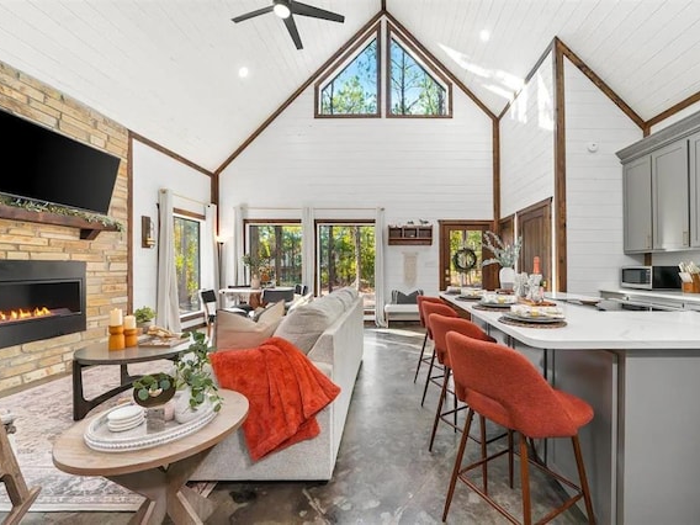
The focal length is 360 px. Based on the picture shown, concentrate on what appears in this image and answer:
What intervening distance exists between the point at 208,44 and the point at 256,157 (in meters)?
2.67

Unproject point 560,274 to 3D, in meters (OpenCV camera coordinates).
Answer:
(2.59, 0.15, 4.59)

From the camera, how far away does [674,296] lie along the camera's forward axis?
353 cm

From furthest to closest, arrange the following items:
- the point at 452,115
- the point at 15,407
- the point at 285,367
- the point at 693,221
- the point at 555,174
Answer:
1. the point at 452,115
2. the point at 555,174
3. the point at 693,221
4. the point at 15,407
5. the point at 285,367

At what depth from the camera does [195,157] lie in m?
6.32

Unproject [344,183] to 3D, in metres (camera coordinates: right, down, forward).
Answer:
(-0.12, -1.56, 7.16)

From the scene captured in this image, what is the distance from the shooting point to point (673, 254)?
170 inches

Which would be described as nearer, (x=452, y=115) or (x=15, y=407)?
(x=15, y=407)

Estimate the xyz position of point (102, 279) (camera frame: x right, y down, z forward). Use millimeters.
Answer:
(-3026, 206, 4319)

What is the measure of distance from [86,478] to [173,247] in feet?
13.2

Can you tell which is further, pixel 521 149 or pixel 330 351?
pixel 521 149

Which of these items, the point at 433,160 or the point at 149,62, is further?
the point at 433,160

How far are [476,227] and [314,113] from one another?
12.7ft

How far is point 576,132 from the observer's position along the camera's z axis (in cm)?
464

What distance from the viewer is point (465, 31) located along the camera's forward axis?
560 centimetres

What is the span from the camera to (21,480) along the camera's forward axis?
1.52m

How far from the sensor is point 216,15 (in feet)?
14.0

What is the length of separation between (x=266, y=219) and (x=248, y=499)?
19.4ft

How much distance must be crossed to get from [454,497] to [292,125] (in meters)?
6.74

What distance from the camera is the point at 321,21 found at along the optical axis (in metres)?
5.67

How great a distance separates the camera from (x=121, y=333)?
284cm

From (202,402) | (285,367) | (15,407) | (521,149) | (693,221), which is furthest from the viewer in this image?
(521,149)

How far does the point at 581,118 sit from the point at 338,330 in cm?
439
